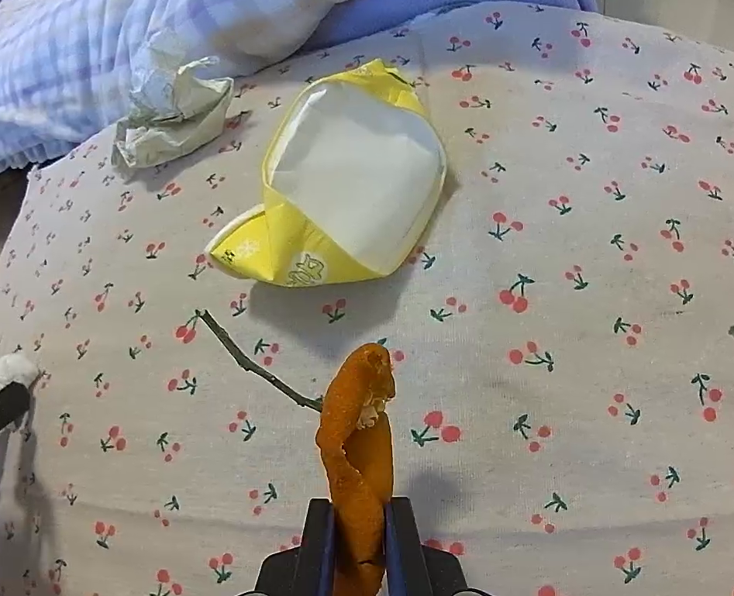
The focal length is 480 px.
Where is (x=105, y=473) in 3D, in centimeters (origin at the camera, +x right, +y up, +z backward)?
(-12.3, -7.7, -18.9)

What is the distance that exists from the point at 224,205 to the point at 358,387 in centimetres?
18.0

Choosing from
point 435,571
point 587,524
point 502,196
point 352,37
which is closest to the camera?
point 435,571

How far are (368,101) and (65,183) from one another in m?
0.300

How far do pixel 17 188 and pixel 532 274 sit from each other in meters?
1.420

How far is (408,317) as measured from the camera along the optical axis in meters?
0.191

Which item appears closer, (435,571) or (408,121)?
(435,571)

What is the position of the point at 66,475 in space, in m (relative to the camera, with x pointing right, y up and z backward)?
(-0.153, -0.082, -0.194)

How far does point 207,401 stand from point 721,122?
31.9 cm

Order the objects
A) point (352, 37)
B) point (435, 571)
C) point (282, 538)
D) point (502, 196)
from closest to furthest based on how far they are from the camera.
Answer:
point (435, 571), point (282, 538), point (502, 196), point (352, 37)

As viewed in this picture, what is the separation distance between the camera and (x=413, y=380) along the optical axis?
177mm

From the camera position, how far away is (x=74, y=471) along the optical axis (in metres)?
0.194

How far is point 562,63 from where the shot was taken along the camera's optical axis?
0.253 metres

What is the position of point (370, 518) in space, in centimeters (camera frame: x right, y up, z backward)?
(0.1, -5.0, -10.0)

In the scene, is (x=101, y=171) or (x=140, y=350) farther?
(x=101, y=171)

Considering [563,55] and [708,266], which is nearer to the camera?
[708,266]

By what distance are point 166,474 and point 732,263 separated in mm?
270

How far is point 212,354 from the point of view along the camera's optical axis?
20.6cm

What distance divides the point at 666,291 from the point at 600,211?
48 mm

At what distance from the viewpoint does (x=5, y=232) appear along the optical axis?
3.203 ft

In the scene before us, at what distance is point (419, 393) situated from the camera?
17.4cm

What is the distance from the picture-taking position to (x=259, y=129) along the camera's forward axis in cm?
28.6

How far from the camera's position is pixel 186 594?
0.152 m
